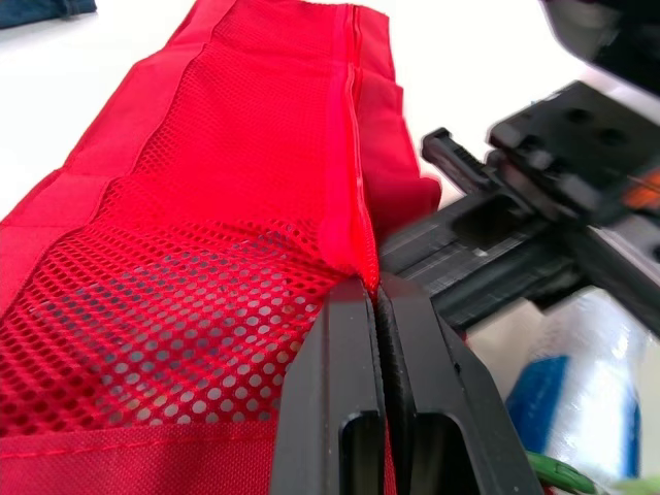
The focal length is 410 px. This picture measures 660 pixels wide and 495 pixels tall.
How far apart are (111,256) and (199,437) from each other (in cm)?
6.7

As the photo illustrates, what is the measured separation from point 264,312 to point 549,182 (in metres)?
0.08

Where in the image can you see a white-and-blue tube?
(593,351)

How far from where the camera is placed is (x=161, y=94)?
216mm

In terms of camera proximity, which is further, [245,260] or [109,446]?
[245,260]

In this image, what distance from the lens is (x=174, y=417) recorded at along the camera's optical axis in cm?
8.8

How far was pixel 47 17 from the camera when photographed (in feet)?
1.00

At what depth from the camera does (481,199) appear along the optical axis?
13.0 centimetres

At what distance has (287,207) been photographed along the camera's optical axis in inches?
5.43

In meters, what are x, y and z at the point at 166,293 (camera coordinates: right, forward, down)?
(-0.045, 0.111, 0.012)

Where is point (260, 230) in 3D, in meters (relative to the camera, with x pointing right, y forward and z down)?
(-0.022, 0.129, -0.006)

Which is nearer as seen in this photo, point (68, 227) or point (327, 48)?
point (68, 227)

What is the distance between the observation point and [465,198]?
13.3cm

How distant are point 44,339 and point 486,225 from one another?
0.414 feet

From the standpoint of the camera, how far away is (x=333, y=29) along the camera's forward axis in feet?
0.98

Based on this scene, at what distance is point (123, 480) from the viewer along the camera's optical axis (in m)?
0.08

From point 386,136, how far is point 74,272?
0.16 m

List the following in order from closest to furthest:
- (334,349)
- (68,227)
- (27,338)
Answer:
1. (334,349)
2. (27,338)
3. (68,227)
